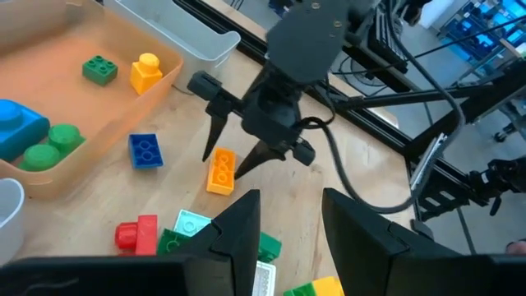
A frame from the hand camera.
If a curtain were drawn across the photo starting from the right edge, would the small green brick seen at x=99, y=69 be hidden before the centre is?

no

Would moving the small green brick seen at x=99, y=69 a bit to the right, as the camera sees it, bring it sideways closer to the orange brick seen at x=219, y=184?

yes

